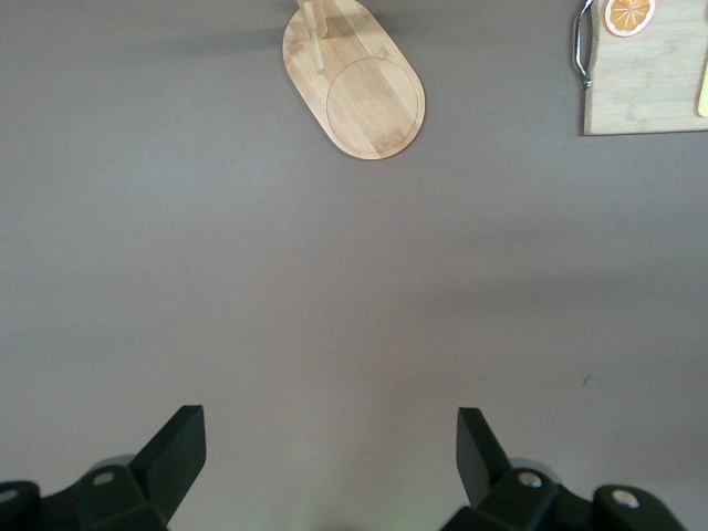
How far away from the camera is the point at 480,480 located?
0.120 m

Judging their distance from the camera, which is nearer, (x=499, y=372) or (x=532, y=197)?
(x=532, y=197)

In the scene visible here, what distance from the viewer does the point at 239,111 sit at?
0.575 m

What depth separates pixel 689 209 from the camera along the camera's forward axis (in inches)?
23.11

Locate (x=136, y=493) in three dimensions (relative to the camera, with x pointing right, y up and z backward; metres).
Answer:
(-0.054, -0.055, -0.104)

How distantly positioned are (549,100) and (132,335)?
67.7 cm

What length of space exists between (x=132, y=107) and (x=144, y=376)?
1.275ft

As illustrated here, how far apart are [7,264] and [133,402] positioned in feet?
0.886

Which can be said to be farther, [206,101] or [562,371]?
[562,371]

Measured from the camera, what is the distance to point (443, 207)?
1.946 ft

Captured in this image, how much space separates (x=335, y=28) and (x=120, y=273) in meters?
0.453

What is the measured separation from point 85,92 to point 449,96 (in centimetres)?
49.0

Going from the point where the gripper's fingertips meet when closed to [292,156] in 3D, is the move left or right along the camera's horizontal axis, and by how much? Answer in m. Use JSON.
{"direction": "left", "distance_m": 0.078}

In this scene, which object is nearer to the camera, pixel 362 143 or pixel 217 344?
pixel 362 143

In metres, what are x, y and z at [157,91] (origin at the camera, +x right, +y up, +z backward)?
(-0.269, 0.241, -0.572)

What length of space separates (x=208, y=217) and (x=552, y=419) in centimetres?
59.1

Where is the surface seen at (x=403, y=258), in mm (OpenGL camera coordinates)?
(64, 17, -607)

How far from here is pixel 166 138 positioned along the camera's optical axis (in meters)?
0.583

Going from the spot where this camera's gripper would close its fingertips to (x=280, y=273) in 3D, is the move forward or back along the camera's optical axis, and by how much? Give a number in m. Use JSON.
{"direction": "forward", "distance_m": 0.450}

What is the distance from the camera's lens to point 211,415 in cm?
65.7

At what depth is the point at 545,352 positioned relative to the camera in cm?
62.8

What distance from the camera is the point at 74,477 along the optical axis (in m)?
0.681

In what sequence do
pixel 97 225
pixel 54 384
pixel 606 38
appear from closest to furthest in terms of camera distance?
pixel 606 38
pixel 97 225
pixel 54 384

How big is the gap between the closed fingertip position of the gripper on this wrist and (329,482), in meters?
0.580

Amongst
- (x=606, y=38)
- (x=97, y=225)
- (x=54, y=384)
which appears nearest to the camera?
(x=606, y=38)

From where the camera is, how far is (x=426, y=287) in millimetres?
614

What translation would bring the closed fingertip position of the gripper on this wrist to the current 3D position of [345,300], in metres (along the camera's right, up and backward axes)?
(-0.007, 0.019, -0.455)
